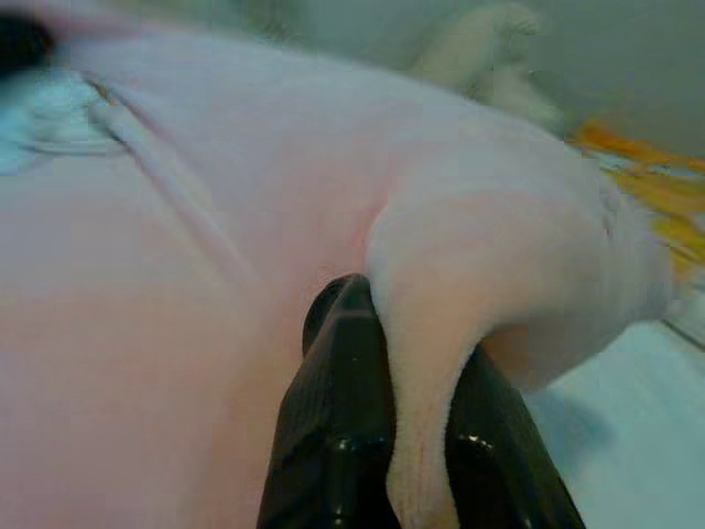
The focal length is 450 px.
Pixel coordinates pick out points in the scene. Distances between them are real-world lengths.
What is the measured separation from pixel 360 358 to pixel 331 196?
7.0 cm

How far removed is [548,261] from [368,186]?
54 mm

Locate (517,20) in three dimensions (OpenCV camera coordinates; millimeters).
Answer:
(363, -528, 980)

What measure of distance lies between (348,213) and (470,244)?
0.152ft

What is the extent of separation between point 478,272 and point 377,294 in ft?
0.058

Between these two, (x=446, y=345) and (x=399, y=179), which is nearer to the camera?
(x=446, y=345)

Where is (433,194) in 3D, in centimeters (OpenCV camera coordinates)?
(1.8, -1.5, 10.0)

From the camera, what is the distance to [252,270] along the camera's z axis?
0.392 ft

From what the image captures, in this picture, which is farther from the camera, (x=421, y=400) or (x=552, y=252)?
(x=552, y=252)

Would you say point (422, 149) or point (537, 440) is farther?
point (422, 149)

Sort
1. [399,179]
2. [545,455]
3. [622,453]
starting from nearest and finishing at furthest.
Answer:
1. [545,455]
2. [399,179]
3. [622,453]

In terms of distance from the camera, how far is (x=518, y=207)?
0.284 ft

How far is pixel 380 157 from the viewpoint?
0.123m

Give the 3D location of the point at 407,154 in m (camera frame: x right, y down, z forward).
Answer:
(0.015, -0.028, 0.119)

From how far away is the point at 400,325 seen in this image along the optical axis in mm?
67

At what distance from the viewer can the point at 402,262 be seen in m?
0.079

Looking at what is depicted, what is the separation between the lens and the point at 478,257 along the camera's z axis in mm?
73

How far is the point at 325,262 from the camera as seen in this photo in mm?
111

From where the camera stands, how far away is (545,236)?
3.26 inches

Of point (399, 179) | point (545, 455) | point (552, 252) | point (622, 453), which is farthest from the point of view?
point (622, 453)

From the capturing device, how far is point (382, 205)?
0.368ft

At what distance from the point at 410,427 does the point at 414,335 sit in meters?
0.013
